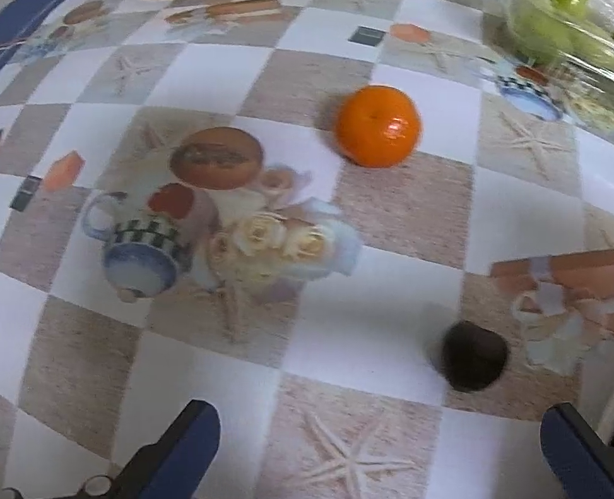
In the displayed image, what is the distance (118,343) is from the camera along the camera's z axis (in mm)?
161

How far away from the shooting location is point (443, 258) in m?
0.17

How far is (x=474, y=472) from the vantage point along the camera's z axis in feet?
0.42

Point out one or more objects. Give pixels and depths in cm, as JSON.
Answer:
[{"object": "cloth", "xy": [380, 335], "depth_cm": 15.5}, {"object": "loose orange", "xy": [378, 125], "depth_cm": 16.4}, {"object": "checked tablecloth", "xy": [86, 338], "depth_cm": 16.3}]

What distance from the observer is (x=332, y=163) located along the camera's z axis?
0.19m

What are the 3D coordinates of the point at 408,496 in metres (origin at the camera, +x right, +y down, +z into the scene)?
(0.037, 0.097, 0.127)

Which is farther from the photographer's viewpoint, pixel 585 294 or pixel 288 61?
pixel 288 61

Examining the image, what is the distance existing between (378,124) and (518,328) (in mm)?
111

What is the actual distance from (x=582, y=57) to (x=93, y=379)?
34.5 cm

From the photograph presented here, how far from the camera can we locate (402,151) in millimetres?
171

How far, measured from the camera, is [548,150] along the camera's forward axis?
0.19m

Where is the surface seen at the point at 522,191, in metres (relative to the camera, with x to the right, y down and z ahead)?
(0.112, -0.033, 0.181)

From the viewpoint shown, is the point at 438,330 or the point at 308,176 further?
the point at 308,176

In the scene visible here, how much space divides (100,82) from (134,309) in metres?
0.18

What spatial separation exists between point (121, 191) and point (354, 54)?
16.3cm

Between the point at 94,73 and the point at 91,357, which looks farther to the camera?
the point at 94,73

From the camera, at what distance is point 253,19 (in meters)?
0.26

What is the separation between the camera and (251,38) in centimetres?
24.3
